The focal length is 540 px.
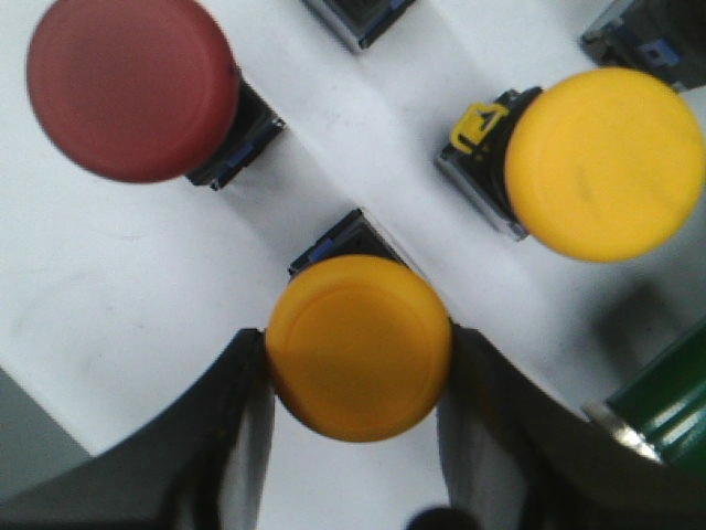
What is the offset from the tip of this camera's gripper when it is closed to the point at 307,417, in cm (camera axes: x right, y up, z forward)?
(-0.9, -0.1, -1.0)

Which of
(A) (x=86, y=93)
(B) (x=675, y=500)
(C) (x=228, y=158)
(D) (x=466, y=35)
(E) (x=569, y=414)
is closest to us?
(B) (x=675, y=500)

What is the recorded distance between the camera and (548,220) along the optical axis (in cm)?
10.8

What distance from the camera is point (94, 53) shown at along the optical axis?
10.0 centimetres

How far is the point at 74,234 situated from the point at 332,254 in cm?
8.7

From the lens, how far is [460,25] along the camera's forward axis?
174 millimetres

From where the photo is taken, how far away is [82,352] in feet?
0.61

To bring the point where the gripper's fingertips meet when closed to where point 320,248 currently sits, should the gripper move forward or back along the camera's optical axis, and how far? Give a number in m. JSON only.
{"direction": "forward", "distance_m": 0.051}

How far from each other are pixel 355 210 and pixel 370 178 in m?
0.01

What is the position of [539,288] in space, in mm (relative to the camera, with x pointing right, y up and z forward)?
(64, -16, 186)

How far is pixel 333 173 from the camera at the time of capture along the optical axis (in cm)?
17.9

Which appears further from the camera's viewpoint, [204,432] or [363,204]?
[363,204]

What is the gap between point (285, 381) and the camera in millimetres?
106

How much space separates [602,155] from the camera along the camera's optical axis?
0.347 feet

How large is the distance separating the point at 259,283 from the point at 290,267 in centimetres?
1.3

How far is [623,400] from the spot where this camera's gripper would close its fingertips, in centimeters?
6.5

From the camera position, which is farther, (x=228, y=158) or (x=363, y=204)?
(x=363, y=204)

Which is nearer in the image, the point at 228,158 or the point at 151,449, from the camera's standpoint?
the point at 151,449

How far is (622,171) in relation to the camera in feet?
0.35

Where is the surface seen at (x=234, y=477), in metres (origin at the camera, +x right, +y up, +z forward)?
(-0.018, -0.035, 0.082)

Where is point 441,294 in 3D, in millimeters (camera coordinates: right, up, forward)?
(30, -18, 186)

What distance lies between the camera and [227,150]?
0.456 feet

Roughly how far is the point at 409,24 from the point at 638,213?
0.326 feet

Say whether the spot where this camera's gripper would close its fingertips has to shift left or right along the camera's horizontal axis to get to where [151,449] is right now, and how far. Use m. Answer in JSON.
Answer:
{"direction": "left", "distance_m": 0.024}

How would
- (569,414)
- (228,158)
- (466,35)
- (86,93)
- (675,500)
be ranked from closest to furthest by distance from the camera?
(675,500)
(569,414)
(86,93)
(228,158)
(466,35)

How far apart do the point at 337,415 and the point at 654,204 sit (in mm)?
74
